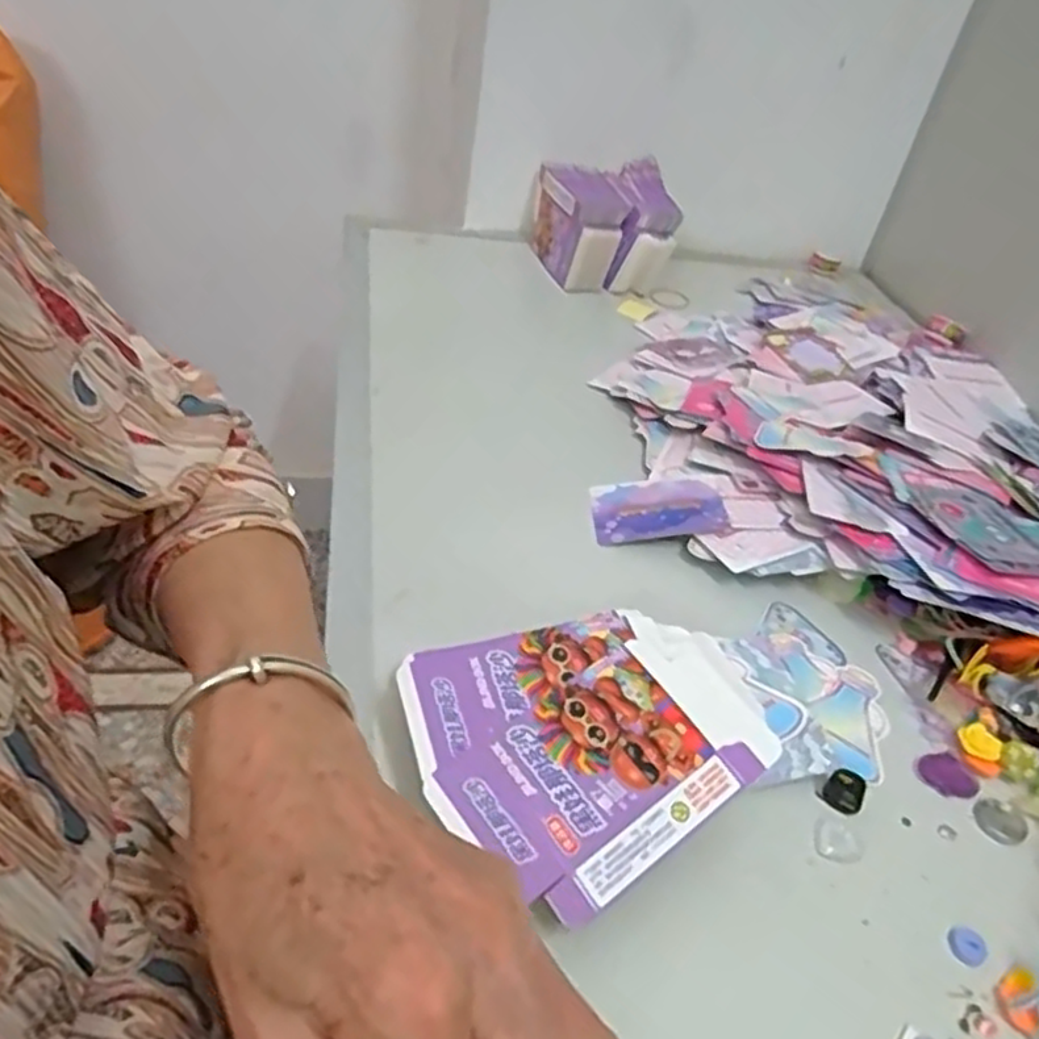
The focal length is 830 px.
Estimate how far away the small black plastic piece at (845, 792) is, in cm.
41.2
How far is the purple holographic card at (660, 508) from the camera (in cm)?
57.1
